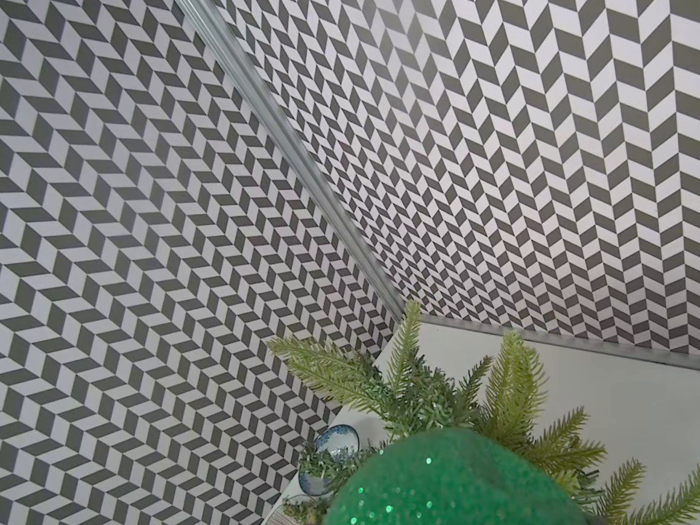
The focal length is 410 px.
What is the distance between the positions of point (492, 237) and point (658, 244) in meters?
0.22

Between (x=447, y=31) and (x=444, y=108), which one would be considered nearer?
(x=447, y=31)

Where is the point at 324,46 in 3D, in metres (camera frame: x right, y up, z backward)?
(-0.027, 0.260, -0.574)

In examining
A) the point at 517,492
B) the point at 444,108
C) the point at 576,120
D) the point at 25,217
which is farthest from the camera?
the point at 25,217

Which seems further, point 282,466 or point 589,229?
point 282,466

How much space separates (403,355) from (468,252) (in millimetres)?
397

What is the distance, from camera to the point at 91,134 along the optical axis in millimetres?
602

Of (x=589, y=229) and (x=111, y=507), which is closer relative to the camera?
(x=589, y=229)

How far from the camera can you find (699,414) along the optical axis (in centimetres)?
43.2

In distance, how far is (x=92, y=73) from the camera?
599 millimetres

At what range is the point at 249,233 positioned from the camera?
0.74 metres

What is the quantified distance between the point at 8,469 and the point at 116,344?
180 millimetres

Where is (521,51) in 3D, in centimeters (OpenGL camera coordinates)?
(17.0, 19.1, -39.6)

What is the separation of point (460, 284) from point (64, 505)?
26.18 inches

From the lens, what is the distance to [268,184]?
752 mm

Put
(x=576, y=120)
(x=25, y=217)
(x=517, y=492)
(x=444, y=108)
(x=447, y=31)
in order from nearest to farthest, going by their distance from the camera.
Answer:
(x=517, y=492), (x=576, y=120), (x=447, y=31), (x=444, y=108), (x=25, y=217)

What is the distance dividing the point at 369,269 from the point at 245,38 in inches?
16.70

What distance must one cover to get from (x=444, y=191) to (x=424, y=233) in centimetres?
10.9

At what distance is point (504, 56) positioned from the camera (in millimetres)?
412

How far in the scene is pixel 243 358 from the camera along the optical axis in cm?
74.3

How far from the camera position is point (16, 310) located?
56.5 cm

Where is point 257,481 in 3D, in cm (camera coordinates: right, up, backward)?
(-17.0, -39.0, -76.7)

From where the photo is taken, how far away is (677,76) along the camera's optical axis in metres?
0.31
